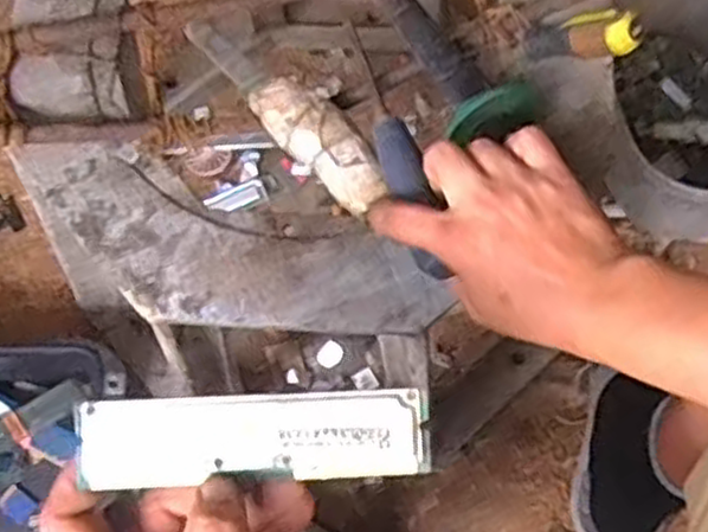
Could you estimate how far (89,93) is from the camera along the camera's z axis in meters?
0.571

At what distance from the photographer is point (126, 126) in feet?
1.830

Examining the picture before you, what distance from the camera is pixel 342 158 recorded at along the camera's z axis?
53.1 centimetres

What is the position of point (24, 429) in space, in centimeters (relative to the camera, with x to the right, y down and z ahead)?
(-30.6, 15.2, 81.5)

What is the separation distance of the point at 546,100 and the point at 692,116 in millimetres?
390

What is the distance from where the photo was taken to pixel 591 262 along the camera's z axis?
42.0 cm

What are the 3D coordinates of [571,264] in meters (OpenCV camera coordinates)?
(0.105, -0.001, 0.421)

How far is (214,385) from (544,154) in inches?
13.51

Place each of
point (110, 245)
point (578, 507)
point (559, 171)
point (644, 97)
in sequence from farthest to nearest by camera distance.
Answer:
point (644, 97) > point (578, 507) > point (110, 245) > point (559, 171)

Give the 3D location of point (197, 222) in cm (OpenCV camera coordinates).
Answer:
(-9.6, -2.7, 53.8)

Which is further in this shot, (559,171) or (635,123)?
(635,123)

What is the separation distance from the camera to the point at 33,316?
0.903m

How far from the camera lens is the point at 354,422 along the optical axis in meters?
0.326

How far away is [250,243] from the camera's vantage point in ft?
1.764

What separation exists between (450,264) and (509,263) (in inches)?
1.29

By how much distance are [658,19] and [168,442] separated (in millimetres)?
770

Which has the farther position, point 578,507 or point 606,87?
point 578,507

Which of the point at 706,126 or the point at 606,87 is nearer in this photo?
the point at 606,87

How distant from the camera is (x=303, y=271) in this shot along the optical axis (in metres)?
0.524

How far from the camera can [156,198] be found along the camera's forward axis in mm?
547

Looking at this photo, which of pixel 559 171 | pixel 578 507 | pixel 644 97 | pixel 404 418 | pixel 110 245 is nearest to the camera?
pixel 404 418

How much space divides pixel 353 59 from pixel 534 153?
0.569 metres

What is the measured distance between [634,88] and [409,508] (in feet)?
1.560
